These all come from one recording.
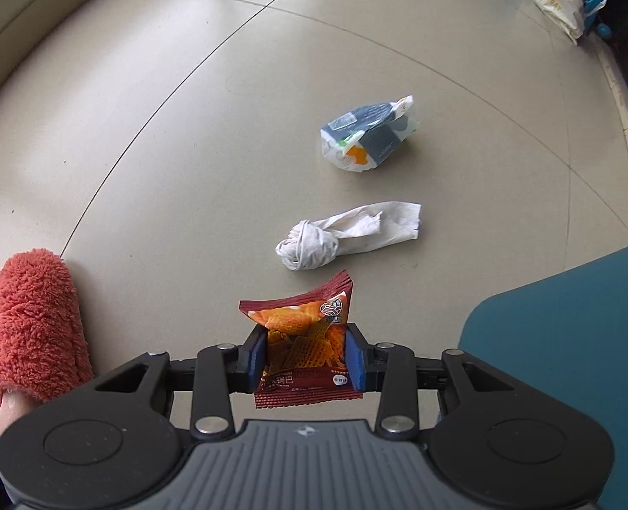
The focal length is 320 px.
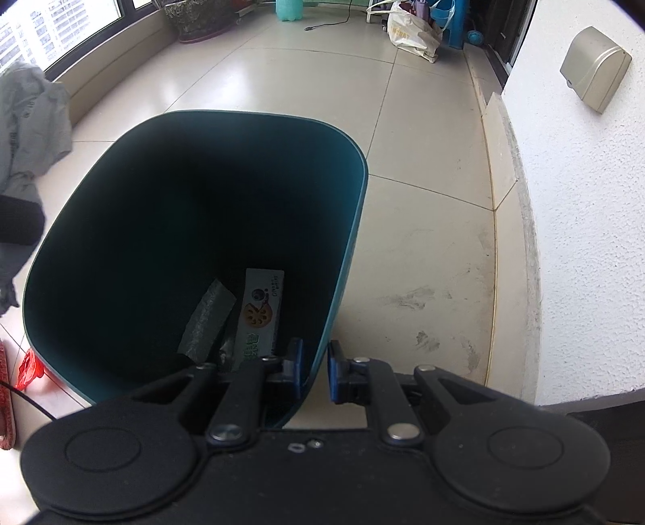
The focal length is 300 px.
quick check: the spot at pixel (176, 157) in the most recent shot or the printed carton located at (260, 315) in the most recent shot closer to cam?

The spot at pixel (176, 157) in the most recent shot.

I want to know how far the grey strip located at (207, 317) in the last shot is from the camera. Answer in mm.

Around 364 mm.

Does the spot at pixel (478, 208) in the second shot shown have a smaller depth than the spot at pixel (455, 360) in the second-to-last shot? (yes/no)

No.

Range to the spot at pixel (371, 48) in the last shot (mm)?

Around 867 mm.

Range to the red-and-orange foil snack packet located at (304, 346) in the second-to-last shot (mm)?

Around 131 mm.

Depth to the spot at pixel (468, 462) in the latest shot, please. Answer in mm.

Around 44 mm.

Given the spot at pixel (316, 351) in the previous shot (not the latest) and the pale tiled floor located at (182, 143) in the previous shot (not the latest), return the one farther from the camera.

The pale tiled floor located at (182, 143) in the previous shot (not the latest).

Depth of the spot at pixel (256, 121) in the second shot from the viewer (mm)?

Around 192 mm.

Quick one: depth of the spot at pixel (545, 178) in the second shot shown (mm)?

Around 360 mm.

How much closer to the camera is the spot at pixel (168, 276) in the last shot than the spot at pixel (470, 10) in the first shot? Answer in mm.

193 mm.

